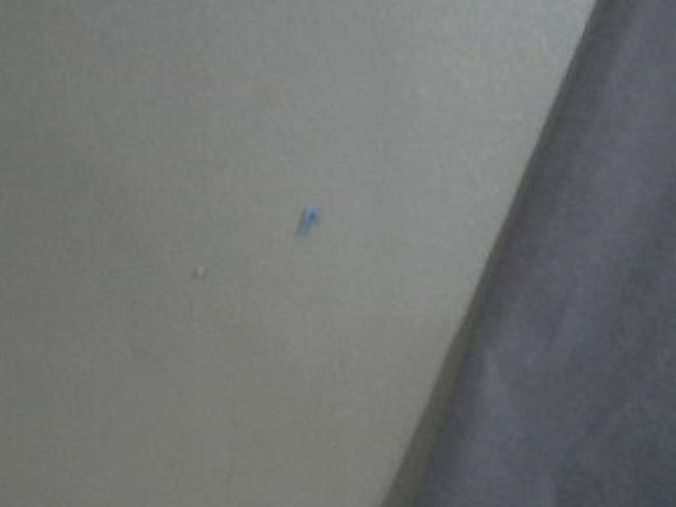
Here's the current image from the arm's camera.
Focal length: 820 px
Tell me how far into the scene pixel column 222, row 238 sits, measured from the camera. (Unit: centimeters) Roughly is fine.
15

Estimate the distance that separates pixel column 500, row 426 and pixel column 627, row 162. (Unit: centimeters) Roughly is fine.
6

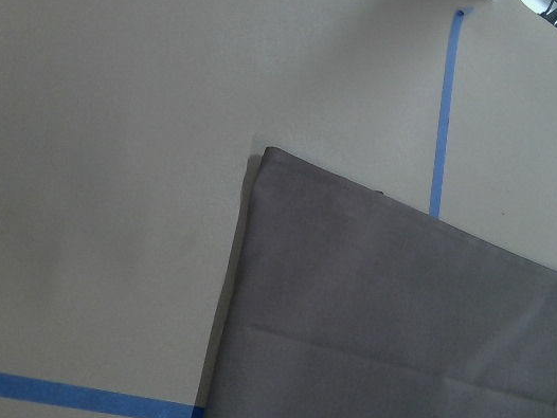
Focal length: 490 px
Tell me how far into the scene pixel column 160, row 295 sits, measured from the camera. (Unit: centimeters) Roughly is fine.
26

Estimate the distance that separates pixel column 160, row 295 and pixel column 309, row 368. (Unit: centimeters) Roughly is fine.
10

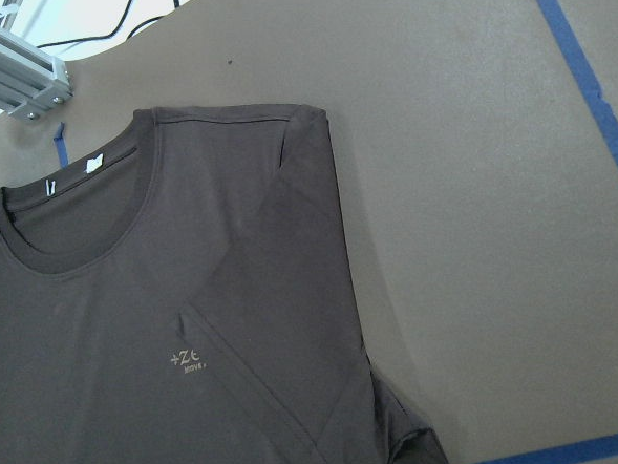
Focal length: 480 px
Tell me how far into the scene pixel column 36, row 427 sits, measured from the camera. (Unit: centimeters) Roughly is fine.
40

Estimate the distance that separates pixel column 257, row 165 and pixel column 36, row 427. (Unit: centimeters) Roughly is fine.
28

